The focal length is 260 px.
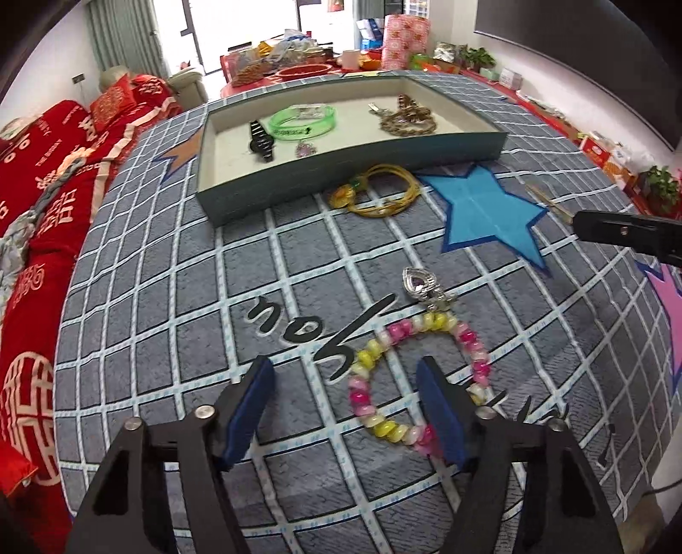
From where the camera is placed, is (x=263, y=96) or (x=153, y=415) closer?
(x=153, y=415)

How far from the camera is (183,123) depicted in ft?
1.110

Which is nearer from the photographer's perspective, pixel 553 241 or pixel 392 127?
pixel 553 241

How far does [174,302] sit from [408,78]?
40.9 centimetres

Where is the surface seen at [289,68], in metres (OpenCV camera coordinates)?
(-0.191, -0.781, 0.659)

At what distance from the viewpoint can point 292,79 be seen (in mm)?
600

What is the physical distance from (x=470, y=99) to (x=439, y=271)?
0.419 metres

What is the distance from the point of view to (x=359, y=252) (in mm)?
160

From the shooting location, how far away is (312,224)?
0.174 metres

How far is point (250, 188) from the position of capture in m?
0.163

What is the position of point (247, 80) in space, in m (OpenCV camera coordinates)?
(-0.426, -0.925, 0.819)

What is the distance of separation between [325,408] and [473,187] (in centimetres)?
20.3

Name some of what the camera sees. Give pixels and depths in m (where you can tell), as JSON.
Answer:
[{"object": "pink-and-yellow beaded bracelet", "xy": [375, 358]}, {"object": "silver heart charm", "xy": [420, 283], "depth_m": 0.143}, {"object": "checked table cover", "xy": [170, 298], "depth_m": 0.150}]

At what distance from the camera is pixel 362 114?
26.5 centimetres

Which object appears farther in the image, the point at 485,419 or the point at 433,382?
the point at 433,382

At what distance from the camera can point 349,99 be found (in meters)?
0.300

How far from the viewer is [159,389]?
11.9 centimetres

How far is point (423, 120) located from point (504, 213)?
15.4 cm
